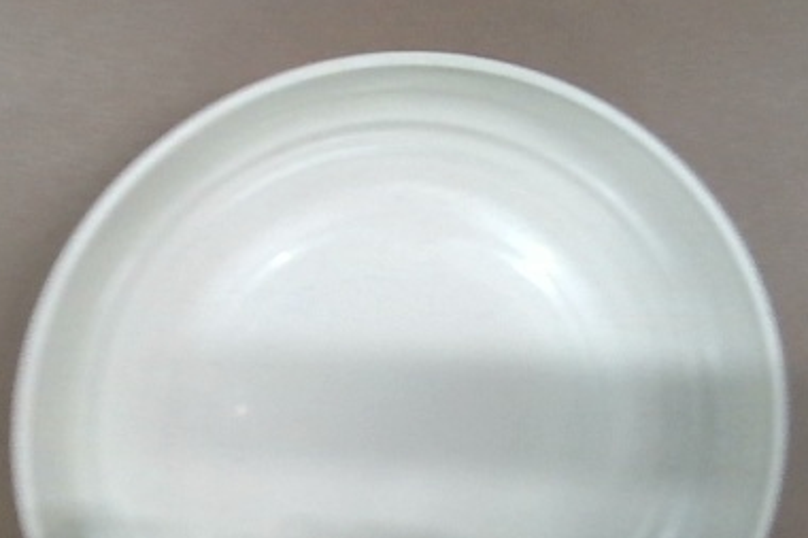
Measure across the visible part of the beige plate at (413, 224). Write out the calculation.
True span ≈ 19.7 cm
Opposite edges: (34, 309), (783, 457)
Span in pixels = √((783 − 34)² + (457 − 309)²) = 763 px
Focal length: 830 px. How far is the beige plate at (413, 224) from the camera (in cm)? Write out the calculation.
Distance from the camera = focal length × true span ÷ span in pixels = 830 × 19.7 ÷ 763 = 21.4 cm
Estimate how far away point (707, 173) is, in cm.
22.9
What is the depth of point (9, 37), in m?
0.215
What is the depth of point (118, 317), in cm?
21.3
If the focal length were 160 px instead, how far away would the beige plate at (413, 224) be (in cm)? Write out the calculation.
Distance from the camera = focal length × true span ÷ span in pixels = 160 × 19.7 ÷ 763 = 4.1 cm
